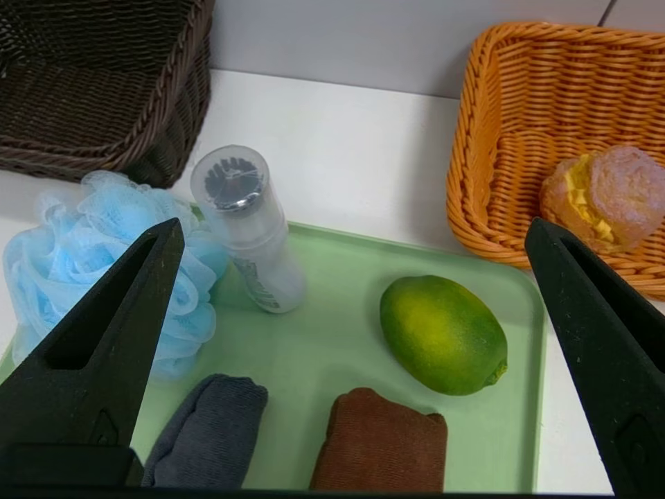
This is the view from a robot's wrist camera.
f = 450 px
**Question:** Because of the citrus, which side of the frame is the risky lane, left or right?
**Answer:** right

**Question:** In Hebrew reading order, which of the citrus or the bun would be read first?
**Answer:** the bun

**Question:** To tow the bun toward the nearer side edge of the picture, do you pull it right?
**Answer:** yes

